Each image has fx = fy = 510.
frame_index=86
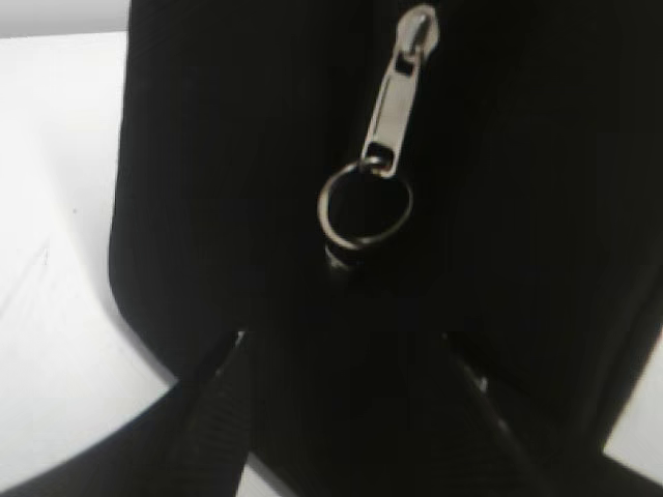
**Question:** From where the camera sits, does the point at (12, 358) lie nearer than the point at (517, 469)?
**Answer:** No

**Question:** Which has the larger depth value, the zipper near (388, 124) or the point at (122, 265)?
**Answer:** point at (122, 265)

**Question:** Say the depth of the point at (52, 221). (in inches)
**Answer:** 7.4

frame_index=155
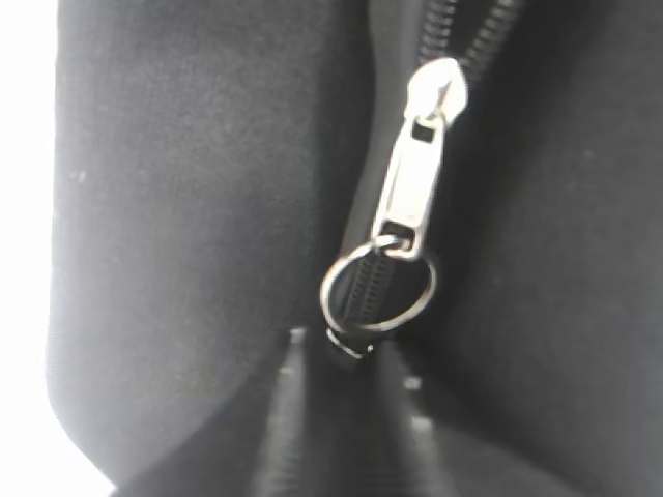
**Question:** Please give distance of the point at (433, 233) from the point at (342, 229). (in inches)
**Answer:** 0.8

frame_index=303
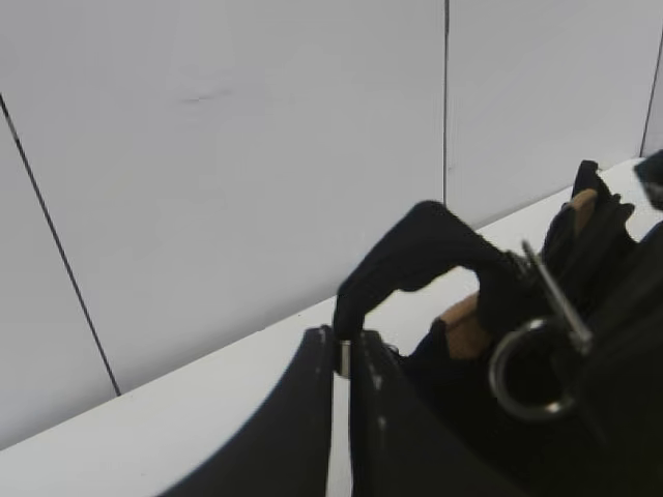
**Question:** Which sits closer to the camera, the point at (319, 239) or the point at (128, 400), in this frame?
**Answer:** point at (128, 400)

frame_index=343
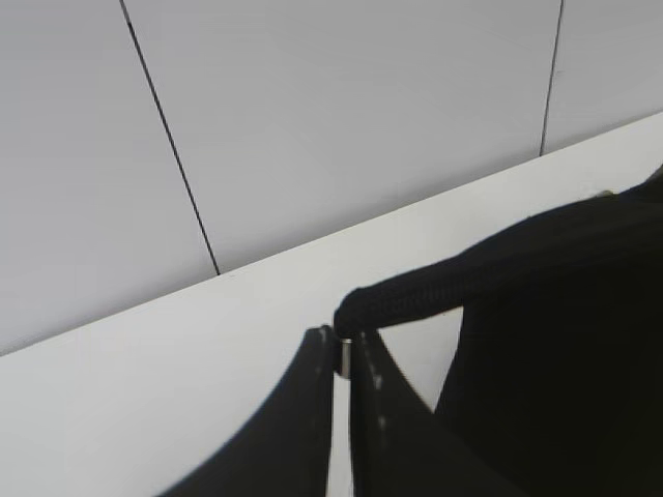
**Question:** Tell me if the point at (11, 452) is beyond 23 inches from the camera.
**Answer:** No

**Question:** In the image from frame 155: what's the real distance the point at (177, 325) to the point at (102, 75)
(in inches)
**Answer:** 2.2

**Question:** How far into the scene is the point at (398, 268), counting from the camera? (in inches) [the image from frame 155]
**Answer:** 3.7

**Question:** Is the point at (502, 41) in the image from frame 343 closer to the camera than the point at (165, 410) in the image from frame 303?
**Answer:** No

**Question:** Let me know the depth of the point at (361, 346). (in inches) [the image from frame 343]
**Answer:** 4.2

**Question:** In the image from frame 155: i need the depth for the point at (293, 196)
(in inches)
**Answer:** 4.1

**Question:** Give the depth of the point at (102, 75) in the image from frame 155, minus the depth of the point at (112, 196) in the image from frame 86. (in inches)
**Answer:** -4.0

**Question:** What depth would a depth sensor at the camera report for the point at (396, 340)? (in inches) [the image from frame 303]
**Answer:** 17.2

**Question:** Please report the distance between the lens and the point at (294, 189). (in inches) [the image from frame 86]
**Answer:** 5.2

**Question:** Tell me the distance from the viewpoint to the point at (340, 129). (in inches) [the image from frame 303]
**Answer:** 18.3

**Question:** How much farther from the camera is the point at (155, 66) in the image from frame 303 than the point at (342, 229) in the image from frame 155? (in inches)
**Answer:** 9.9

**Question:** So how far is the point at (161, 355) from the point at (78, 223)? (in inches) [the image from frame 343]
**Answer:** 4.7

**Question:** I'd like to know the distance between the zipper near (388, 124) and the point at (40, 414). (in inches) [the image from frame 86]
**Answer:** 4.5

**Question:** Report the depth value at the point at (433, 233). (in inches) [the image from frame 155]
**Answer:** 3.6

